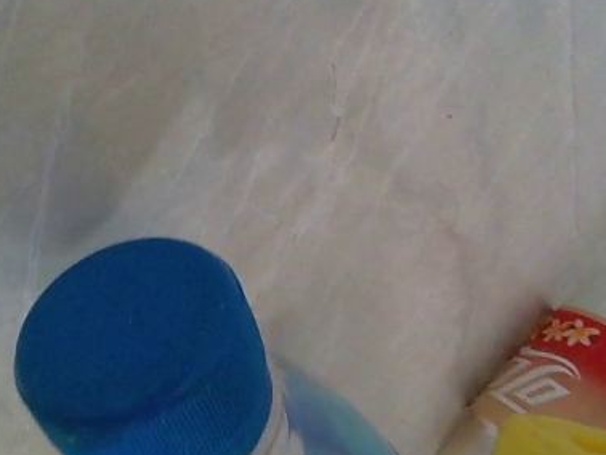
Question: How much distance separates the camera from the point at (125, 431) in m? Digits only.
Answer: 0.07

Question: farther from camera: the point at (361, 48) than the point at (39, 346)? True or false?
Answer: true

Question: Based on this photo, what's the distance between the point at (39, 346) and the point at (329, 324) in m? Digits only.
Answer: 0.09

